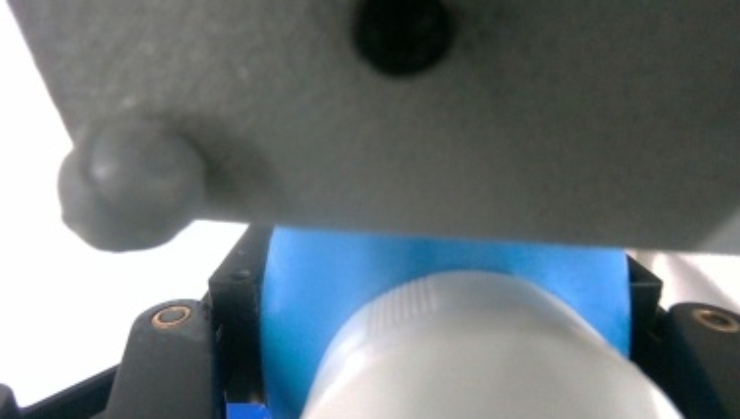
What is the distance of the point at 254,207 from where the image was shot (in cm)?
5.1

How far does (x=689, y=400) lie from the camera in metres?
0.07

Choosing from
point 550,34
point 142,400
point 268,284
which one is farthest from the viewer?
point 268,284

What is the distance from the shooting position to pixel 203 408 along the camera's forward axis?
60mm

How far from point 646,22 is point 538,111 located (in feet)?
0.04

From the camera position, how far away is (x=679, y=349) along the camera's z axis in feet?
0.24

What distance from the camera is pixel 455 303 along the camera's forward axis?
6.3 cm

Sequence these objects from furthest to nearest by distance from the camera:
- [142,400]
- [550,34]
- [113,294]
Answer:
[113,294], [142,400], [550,34]

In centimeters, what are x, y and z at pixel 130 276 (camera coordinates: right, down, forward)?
(-17.3, 4.8, 30.8)

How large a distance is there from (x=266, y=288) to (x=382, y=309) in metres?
0.03

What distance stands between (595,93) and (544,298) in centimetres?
3.3

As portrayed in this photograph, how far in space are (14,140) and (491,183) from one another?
1.167 feet

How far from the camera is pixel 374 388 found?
5.5cm

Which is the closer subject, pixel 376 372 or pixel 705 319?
pixel 376 372

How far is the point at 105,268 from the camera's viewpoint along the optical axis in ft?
1.01

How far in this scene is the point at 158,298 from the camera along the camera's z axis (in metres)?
0.31

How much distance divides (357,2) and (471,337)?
4.4cm

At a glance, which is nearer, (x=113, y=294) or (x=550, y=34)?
(x=550, y=34)

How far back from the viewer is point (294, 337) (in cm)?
7.7

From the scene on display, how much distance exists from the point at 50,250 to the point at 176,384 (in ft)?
1.02

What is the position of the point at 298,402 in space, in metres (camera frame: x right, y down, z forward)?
(-0.013, 0.035, 0.078)

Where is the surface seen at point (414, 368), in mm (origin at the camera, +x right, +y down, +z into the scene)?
(6, 21, 55)

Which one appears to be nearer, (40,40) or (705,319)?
(40,40)
